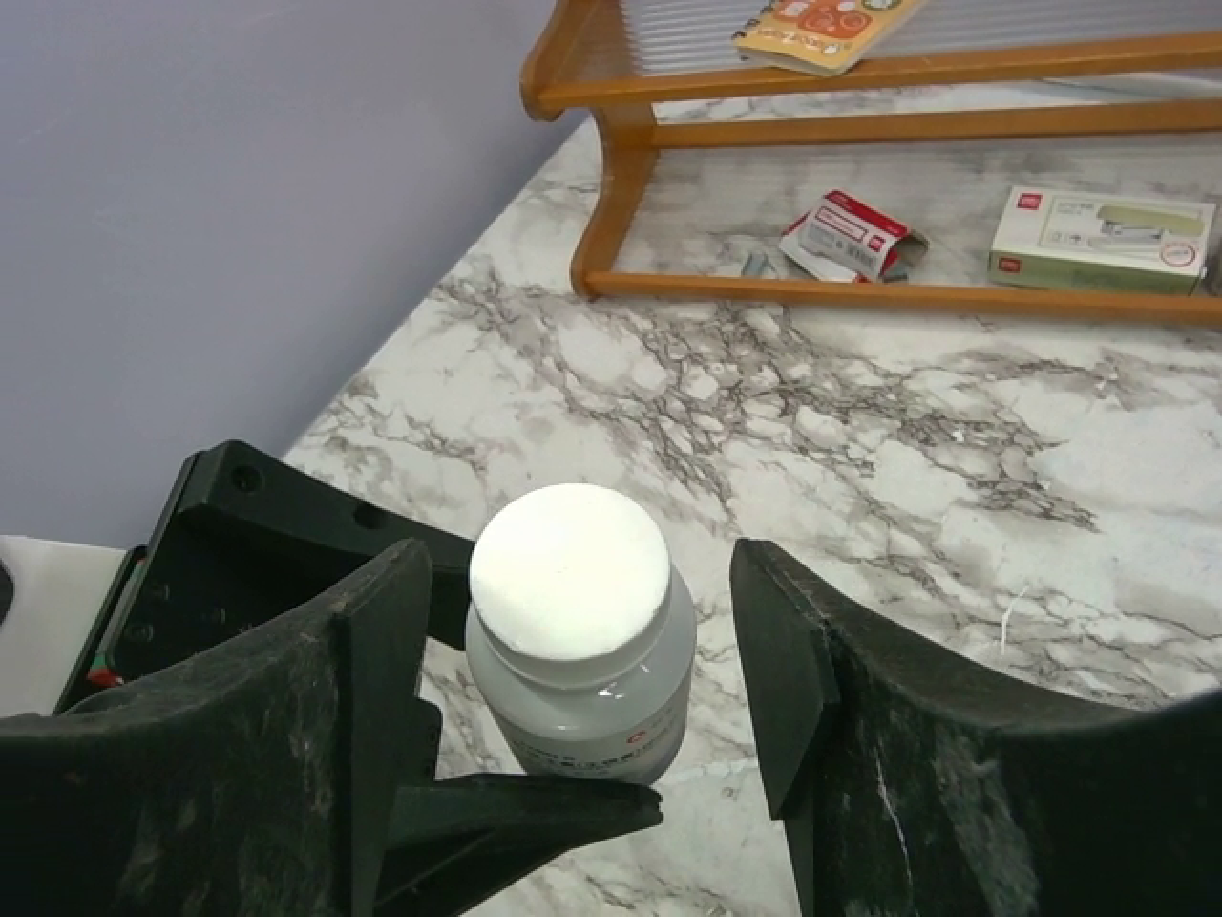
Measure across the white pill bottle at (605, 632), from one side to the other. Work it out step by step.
Real size ≈ 4.8 cm
Opposite edges: (466, 623), (693, 639)
Size in the image = √((693 − 466)² + (639 − 623)²) = 228 px
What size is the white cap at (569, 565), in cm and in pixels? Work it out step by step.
Real size ≈ 3.9 cm
Opposite edges: (569, 484), (569, 686)
Size in the image = 686 − 484 = 202 px
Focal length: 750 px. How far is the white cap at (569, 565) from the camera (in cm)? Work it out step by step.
Depth = focal length × real size / size in the image = 750 × 3.9 / 202 = 14.5 cm
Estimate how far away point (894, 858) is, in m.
0.072
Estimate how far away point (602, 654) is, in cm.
13.3
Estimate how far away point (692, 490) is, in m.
0.498
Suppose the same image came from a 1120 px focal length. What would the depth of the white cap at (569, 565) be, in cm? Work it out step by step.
Depth = focal length × real size / size in the image = 1120 × 3.9 / 202 = 21.6 cm
